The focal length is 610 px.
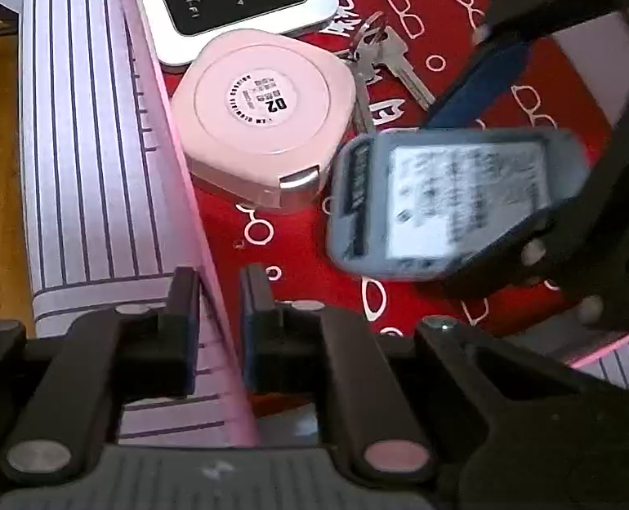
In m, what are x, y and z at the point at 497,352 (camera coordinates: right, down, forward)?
(0.027, 0.015, 0.088)

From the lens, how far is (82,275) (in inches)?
9.61

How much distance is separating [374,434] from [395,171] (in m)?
0.165

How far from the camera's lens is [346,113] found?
0.819ft

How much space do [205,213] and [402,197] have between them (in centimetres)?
8.2

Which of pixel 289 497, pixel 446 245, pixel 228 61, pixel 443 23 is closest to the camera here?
pixel 289 497

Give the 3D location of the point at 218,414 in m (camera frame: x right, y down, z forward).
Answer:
(-0.034, 0.061, 0.224)

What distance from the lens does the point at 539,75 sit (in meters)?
0.278

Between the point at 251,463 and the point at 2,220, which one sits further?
the point at 2,220

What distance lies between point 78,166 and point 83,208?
2.2 cm

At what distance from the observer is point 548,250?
163 millimetres

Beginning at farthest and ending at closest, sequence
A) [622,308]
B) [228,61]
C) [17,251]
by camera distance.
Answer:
[17,251] → [228,61] → [622,308]

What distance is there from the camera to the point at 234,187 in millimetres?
241

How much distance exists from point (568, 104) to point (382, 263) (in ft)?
0.436

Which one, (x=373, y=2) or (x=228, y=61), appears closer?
(x=228, y=61)

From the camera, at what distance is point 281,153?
0.238 meters

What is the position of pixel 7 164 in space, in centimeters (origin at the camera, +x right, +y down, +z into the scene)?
(-53.3, -14.7, 96.0)

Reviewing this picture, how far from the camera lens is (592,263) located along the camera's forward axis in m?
0.154

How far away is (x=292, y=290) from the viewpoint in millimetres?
242

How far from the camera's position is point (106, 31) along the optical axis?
28.8 centimetres

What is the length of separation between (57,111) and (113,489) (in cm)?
25.5

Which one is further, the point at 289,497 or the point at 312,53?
the point at 312,53

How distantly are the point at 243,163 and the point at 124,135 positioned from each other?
72mm
